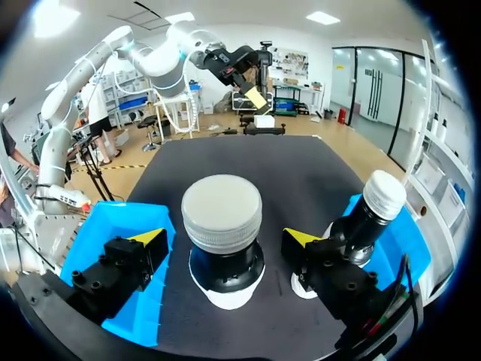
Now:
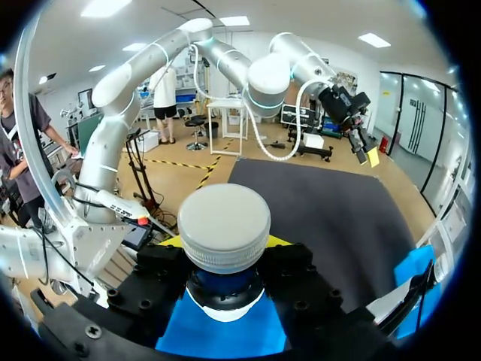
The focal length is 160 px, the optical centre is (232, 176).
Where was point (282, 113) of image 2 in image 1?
[233, 100]
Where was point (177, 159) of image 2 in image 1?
[134, 162]
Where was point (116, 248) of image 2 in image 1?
[70, 236]
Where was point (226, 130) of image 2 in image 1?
[178, 126]
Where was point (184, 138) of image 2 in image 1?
[139, 141]
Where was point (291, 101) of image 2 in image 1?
hidden
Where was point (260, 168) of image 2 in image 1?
[181, 145]
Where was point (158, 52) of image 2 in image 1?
[86, 65]
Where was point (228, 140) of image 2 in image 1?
[181, 135]
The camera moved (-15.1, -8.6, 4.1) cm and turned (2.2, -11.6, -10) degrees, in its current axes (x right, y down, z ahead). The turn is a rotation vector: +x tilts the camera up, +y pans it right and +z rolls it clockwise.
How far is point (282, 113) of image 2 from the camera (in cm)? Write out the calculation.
Same point in image 1: (233, 100)
Lens distortion: too large to triangulate
Depth by eye ≈ 327.7 cm
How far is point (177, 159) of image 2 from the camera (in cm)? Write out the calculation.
Same point in image 1: (134, 162)
Lens distortion: too large to triangulate
Depth by eye ≈ 215.8 cm
